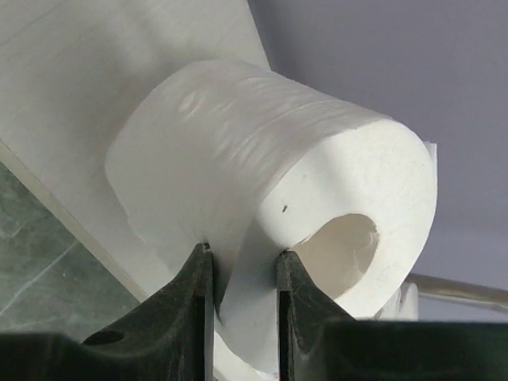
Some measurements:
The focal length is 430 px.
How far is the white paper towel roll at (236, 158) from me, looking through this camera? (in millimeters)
approximately 142 millimeters

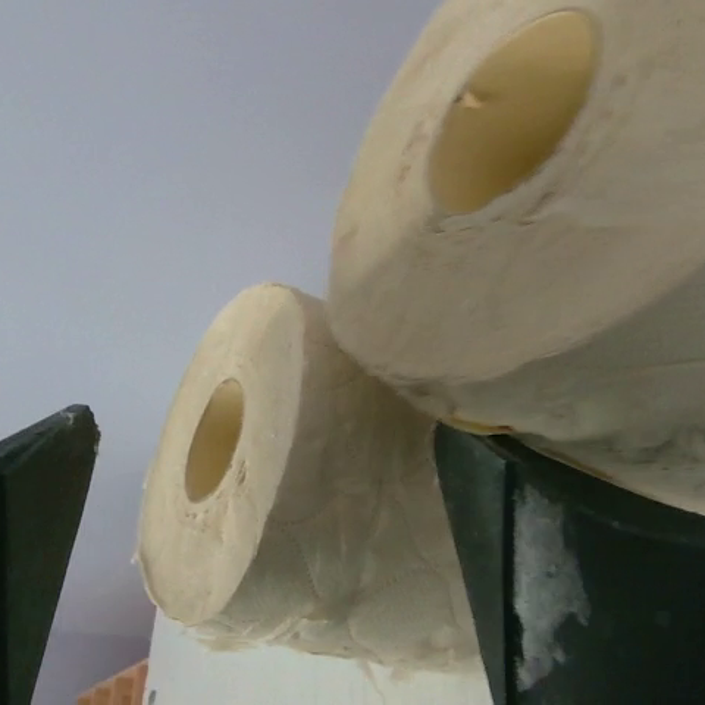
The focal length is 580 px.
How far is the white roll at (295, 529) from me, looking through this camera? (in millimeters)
approximately 132 millimeters

